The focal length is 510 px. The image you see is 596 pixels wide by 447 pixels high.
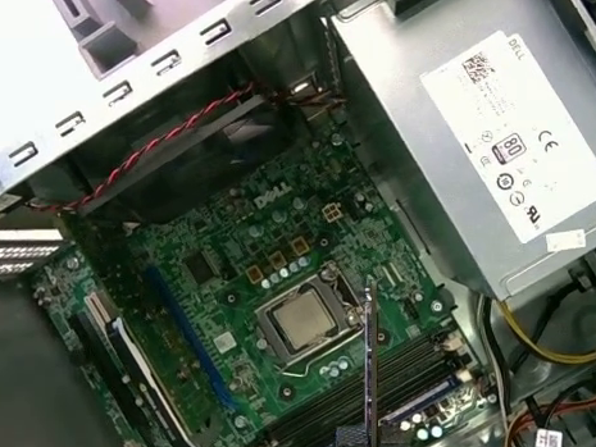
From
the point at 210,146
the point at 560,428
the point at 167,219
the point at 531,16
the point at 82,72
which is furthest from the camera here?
the point at 82,72

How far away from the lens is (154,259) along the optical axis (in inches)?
14.23

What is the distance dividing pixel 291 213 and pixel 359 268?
0.060 m

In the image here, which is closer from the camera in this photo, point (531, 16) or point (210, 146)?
point (531, 16)

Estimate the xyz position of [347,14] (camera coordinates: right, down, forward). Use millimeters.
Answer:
(20, -84, 208)

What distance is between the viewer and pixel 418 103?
20.3cm

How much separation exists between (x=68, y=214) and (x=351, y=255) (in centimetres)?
17.5

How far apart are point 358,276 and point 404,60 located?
6.75 inches

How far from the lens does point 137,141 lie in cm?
21.5

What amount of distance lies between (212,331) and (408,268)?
0.142 meters

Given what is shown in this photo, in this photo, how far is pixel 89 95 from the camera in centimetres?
20.3

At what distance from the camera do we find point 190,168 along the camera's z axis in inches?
9.73

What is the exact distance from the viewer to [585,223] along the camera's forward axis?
192 millimetres

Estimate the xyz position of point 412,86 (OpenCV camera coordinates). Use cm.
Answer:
(4.6, -5.5, 20.3)

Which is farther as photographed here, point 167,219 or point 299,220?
point 299,220

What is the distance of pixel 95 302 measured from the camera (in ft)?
1.152

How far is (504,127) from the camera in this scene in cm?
19.7

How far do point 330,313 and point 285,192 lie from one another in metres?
0.087

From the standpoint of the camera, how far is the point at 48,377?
13.29 inches

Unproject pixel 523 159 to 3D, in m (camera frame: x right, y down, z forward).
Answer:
(0.089, -0.025, 0.196)

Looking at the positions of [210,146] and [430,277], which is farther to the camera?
[430,277]

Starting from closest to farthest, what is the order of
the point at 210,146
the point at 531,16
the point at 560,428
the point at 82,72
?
the point at 531,16 → the point at 210,146 → the point at 560,428 → the point at 82,72

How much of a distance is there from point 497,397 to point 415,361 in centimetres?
6.2
